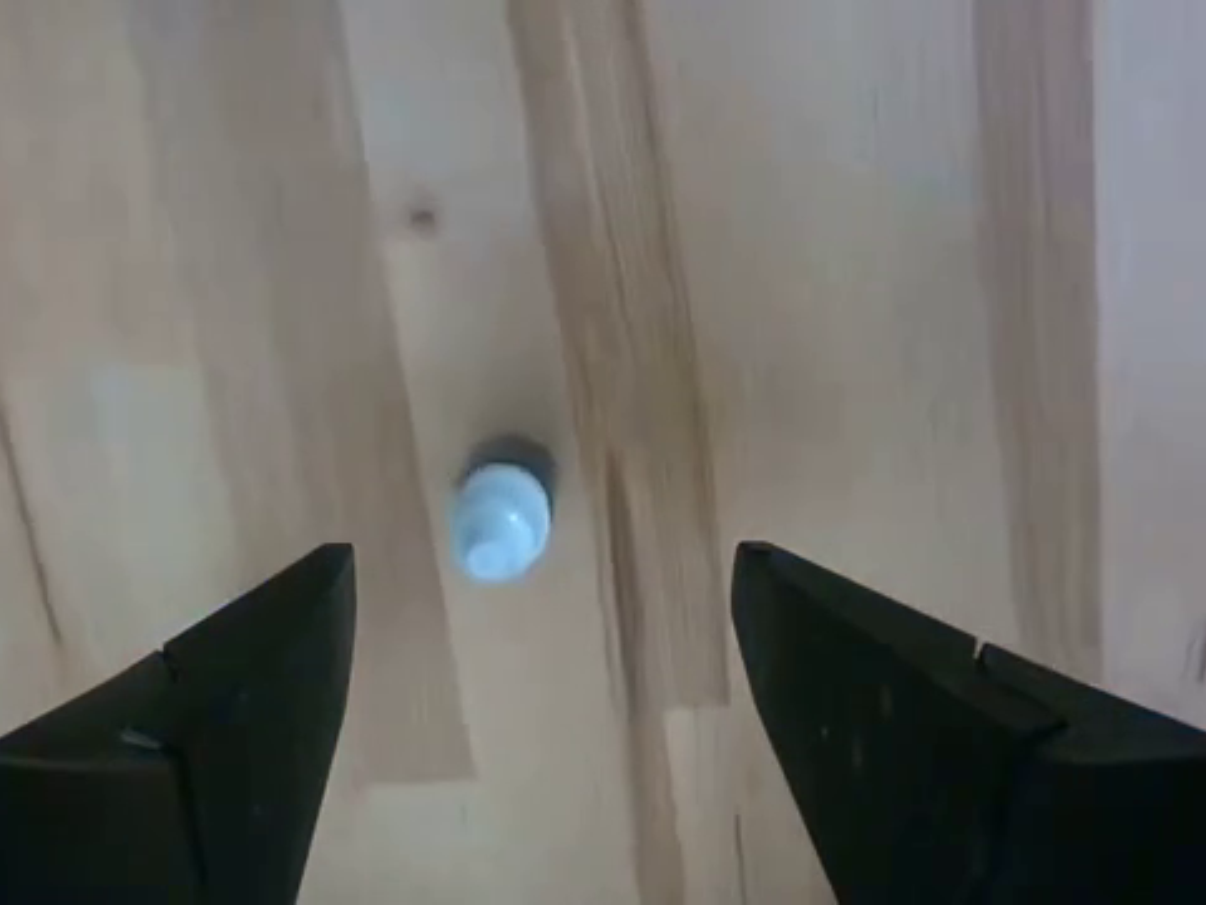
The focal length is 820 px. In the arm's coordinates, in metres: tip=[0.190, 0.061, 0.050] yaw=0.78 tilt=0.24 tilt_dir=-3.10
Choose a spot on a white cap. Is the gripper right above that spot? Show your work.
White cap: at (503, 504)
Where the gripper would land: (591, 484)
Error right in the picture ~ -0.011 m
Error up in the picture ~ 0.006 m (as if seen from straight overhead; perspective puts the point's pixel below the landing spot)
Picture right, in the arm's axes = (cos(yaw), sin(yaw)) = (cos(0.78), sin(0.78)) = (0.711, 0.703)
Picture up, in the arm's axes = (-sin(yaw), cos(yaw)) = (-0.703, 0.711)
Move = error right * picture right + error up * picture up = -0.011 * (0.711, 0.703) + 0.006 * (-0.703, 0.711) = (-0.012, -0.003) m
New position = tip + move = (0.190, 0.061) + (-0.012, -0.003) = (0.178, 0.058) m
Distance to move = sqrt((-0.012)**2 + (-0.003)**2) = 0.012 m
Lined up (within 0.02 m)? 0.012 < 0.02, so yes
